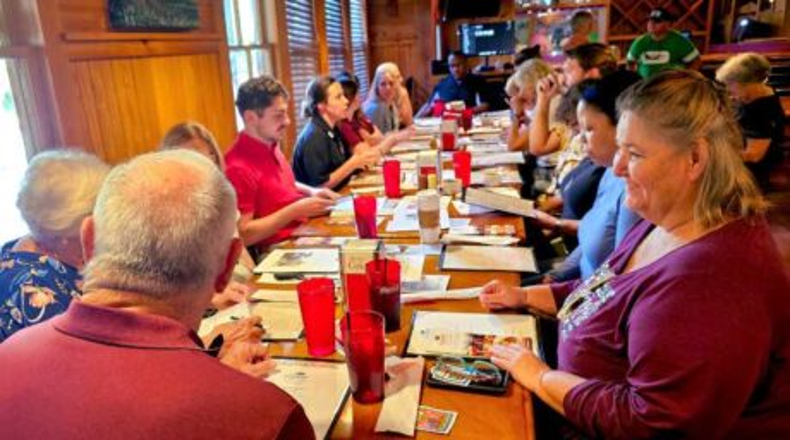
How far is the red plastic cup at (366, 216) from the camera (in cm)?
175.4
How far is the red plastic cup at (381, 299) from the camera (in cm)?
121.0
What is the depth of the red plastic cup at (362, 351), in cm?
95.6
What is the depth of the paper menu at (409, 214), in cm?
204.1
